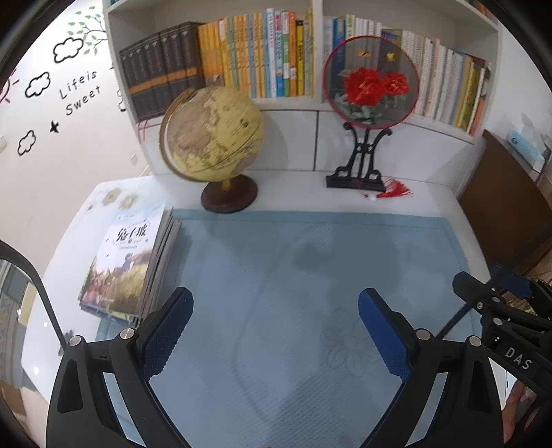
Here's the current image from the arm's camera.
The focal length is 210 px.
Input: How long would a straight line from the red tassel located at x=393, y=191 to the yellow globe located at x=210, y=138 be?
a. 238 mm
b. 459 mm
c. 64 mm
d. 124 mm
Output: b
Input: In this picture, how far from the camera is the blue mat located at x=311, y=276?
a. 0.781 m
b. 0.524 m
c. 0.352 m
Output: c
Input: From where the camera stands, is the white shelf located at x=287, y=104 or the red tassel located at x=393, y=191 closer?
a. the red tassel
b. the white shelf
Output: b
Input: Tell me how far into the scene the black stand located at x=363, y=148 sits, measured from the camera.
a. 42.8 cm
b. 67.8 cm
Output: a
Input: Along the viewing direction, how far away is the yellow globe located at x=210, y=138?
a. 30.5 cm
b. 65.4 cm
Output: a
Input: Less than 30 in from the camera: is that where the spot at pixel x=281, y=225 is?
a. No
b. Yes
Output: b
